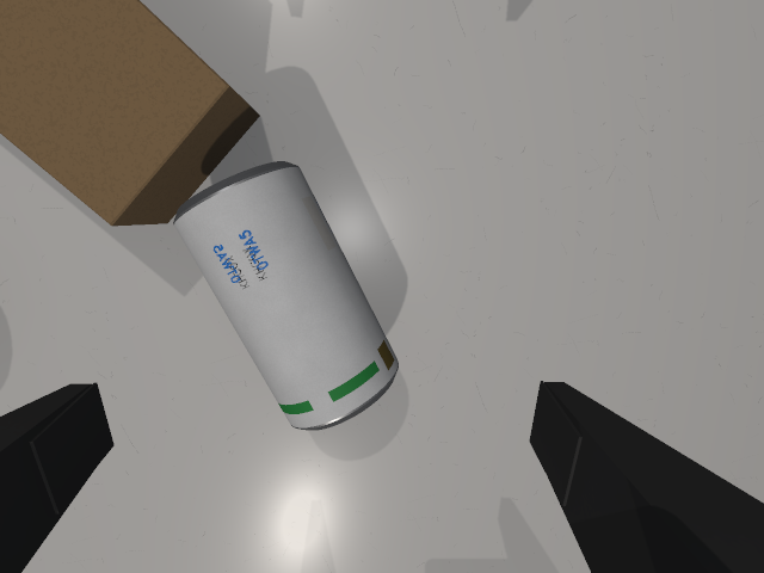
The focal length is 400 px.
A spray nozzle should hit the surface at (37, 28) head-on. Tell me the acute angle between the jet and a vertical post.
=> 0 degrees.
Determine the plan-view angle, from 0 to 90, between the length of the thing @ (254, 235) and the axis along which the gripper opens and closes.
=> 63 degrees.
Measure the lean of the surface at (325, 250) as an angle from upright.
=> 31 degrees.
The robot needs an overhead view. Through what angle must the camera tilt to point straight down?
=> 10 degrees.
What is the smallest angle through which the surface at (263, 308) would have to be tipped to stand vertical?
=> 78 degrees.
